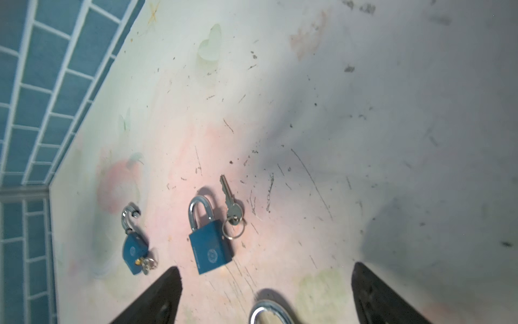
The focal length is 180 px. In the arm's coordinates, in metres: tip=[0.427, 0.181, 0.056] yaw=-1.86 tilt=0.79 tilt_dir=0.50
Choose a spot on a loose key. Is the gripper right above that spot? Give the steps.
Loose key: pixel (231, 203)
Spot straight below the gripper: (295, 249)
Gap right in the picture ≈ -0.057 m
Gap up in the picture ≈ 0.026 m
Picture right, in the arm's axes = (cos(yaw), sin(yaw)) = (cos(-1.86), sin(-1.86)) = (-0.285, -0.958)
Picture up, in the arm's axes = (-sin(yaw), cos(yaw)) = (0.958, -0.285)
Move = gap right * picture right + gap up * picture up = -0.057 * (-0.285, -0.958) + 0.026 * (0.958, -0.285) = (0.041, 0.047) m
New position = tip + move = (0.427, 0.181) + (0.041, 0.047) = (0.468, 0.228) m
Distance to move = sqrt(0.041^2 + 0.047^2) = 0.062 m
Lined up (within 0.02 m)? 0.062 >= 0.02, so no
